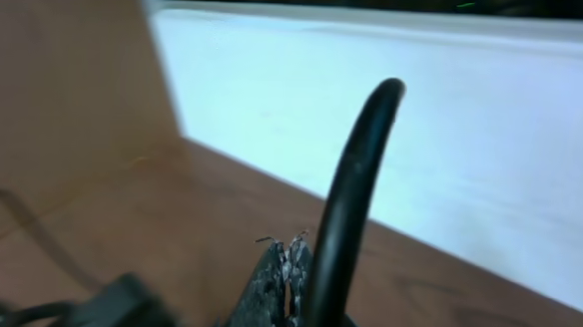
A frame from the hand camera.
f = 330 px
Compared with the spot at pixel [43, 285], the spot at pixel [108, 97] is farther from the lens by 16.6 centimeters.
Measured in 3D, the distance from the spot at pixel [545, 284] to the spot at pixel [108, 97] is 90.4 centimeters.
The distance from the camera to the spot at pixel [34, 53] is 59.9 centimeters.
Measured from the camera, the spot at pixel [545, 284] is 47.5 centimeters away.
